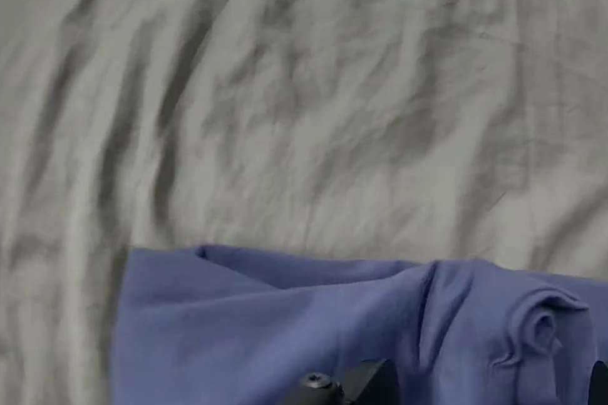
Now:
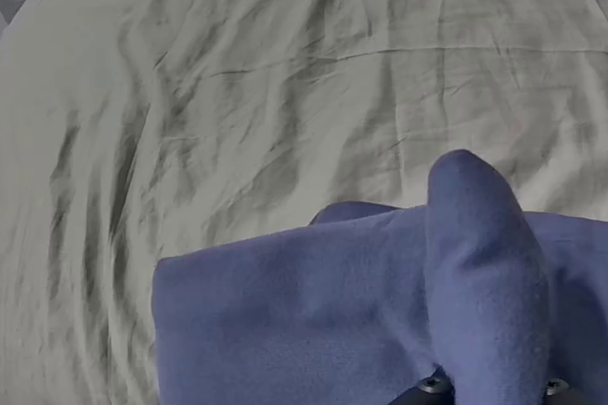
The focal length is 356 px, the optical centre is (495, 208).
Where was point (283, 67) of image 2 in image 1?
[420, 14]
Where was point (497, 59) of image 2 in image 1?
[597, 92]
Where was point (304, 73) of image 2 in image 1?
[443, 32]
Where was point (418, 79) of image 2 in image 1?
[543, 85]
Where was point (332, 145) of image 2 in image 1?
[472, 120]
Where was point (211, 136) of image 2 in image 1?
[330, 54]
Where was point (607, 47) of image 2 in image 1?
out of view
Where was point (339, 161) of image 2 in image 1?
[478, 139]
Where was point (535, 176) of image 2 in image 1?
out of view
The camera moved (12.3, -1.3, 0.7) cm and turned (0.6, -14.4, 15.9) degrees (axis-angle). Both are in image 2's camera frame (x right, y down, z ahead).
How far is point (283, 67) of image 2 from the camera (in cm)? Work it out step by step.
Match in image 1: (420, 14)
Lens distortion: too large to triangulate
Estimated depth ≈ 21.5 cm
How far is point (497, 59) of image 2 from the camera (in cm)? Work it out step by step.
Match in image 1: (597, 92)
Lens distortion: too large to triangulate
Estimated depth ≈ 25.3 cm
